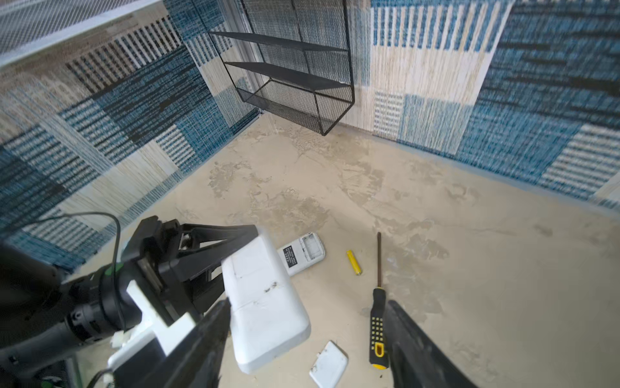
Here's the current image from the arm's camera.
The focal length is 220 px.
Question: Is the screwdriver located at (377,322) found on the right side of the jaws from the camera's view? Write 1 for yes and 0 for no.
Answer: 1

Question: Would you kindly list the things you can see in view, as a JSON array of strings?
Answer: ["black robotic gripper", "white rounded block", "white and grey handheld device", "small yellow stick-like object", "black and yellow screwdriver", "small white flat object", "black wire rack", "blue and white patterned walls", "beige surface"]

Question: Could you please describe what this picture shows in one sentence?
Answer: A black robotic gripper holds a white rounded block above a worn beige surface with a few small items on it, with a black wire rack and blue-and-white woven-patterned walls behind.

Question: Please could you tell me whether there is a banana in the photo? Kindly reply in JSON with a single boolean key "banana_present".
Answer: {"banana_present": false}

